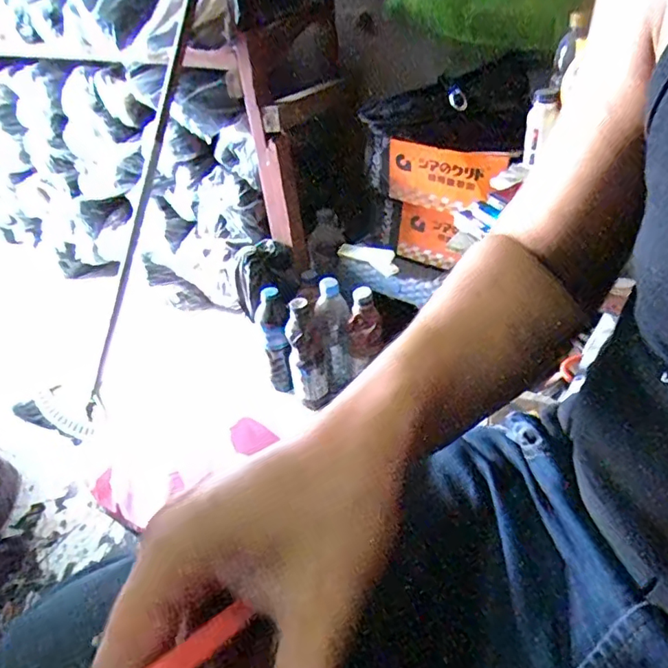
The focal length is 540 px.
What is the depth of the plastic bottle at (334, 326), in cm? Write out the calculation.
Endpoints: (323, 277), (350, 380)
Real size ≈ 19.9 cm
Apparent size = √((350 − 323)² + (380 − 277)²) = 106 px
Distance from the camera = focal length × real size / apparent size = 540 × 19.9 / 106 = 101.4 cm
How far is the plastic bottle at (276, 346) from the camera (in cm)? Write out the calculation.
Endpoints: (268, 285), (277, 391)
Real size ≈ 20.1 cm
Apparent size = √((277 − 268)² + (391 − 285)²) = 106 px
Distance from the camera = focal length × real size / apparent size = 540 × 20.1 / 106 = 102.4 cm
